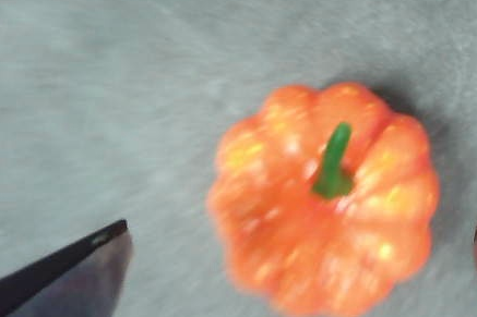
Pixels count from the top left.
the orange pumpkin how wide
Report lengths in centimeters.
7.8 centimeters
Compute the depth of the orange pumpkin in camera coordinates. Report lengths in centimeters.
15.9 centimeters
